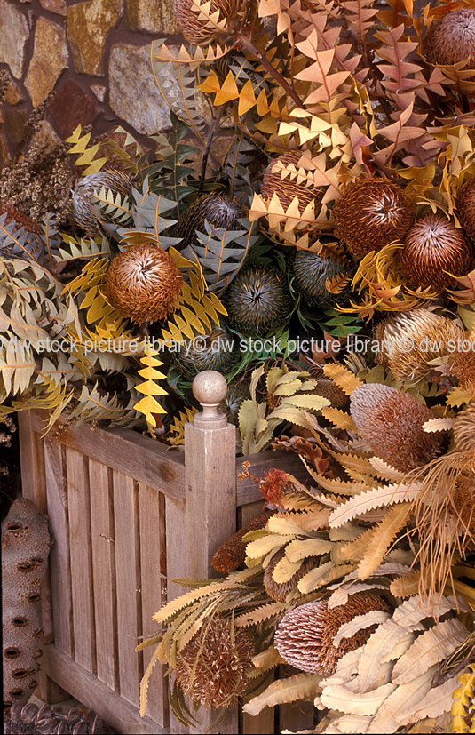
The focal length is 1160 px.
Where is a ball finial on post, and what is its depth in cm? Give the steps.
Pixel: (209, 398)
Edges: (209, 370), (210, 427)
Size in the image = √((210 - 209)² + (427 - 370)²) = 57 px
True size ≈ 5.8 cm
Distance from the camera = focal length × true size / size in the image = 1160 × 5.8 / 57 = 118.0 cm
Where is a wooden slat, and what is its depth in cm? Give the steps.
Pixel: (153, 590)
Edges: (149, 487), (158, 723)
Size in the image = √((158 - 149)² + (723 - 487)²) = 236 px
True size ≈ 27.2 cm
Distance from the camera = focal length × true size / size in the image = 1160 × 27.2 / 236 = 133.7 cm
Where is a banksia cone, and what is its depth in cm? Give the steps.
Pixel: (321, 631)
Edges: (281, 654), (385, 601)
Size in the image = √((385 - 281)² + (654 - 601)²) = 117 px
True size ≈ 10.5 cm
Distance from the camera = focal length × true size / size in the image = 1160 × 10.5 / 117 = 104.1 cm
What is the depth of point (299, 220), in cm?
120.5
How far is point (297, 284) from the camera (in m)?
1.281
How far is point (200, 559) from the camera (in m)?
1.222
